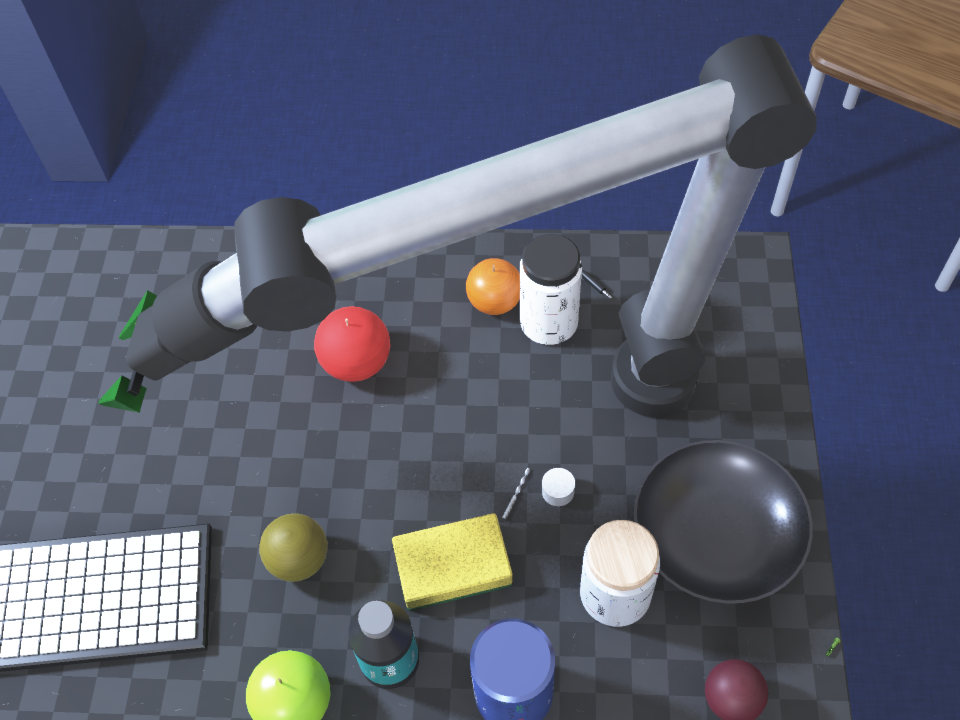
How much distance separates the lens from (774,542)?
112.8cm

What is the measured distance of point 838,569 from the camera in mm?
2052

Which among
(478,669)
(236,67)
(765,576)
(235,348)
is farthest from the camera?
(236,67)

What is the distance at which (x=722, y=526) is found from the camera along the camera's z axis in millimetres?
1143

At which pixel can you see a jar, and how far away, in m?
[550, 289], 1.177 m

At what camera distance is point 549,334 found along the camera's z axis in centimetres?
124.6

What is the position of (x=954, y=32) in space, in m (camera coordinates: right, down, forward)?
(0.894, -0.617, 2.121)

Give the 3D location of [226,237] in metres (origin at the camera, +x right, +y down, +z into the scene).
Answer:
(-0.308, -0.149, 1.368)

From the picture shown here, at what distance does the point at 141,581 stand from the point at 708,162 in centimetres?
68.0

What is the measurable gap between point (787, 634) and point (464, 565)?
1.046ft

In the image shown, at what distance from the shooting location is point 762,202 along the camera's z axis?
8.229ft

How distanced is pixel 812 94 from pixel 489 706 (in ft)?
5.152

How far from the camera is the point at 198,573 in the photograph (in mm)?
1126

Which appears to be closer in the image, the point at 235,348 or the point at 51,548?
the point at 51,548

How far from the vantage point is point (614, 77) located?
272.8 centimetres

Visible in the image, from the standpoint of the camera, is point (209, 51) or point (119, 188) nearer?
point (119, 188)

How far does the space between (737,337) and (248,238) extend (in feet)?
2.064

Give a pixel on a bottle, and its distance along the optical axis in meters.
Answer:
[384,644], 0.992 meters

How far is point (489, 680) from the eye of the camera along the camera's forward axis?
96.3 centimetres
